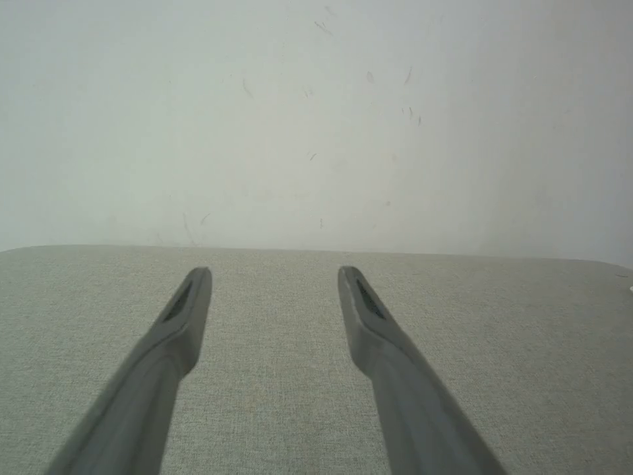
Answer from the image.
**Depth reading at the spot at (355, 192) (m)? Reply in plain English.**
The depth is 0.614 meters.

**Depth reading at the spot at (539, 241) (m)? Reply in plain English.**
The depth is 0.721 meters.

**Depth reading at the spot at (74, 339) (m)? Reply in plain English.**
The depth is 0.268 meters.

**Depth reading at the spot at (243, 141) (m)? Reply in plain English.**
The depth is 0.541 meters.

